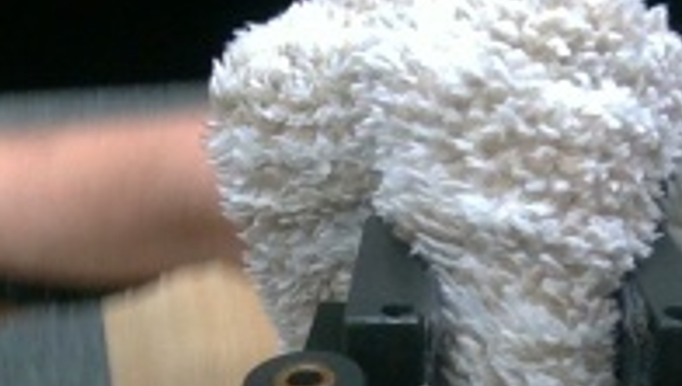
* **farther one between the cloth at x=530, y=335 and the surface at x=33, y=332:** the surface at x=33, y=332
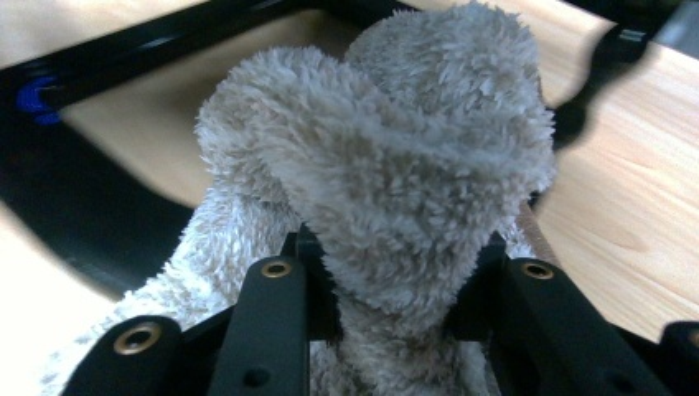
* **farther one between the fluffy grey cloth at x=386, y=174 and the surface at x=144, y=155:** the surface at x=144, y=155
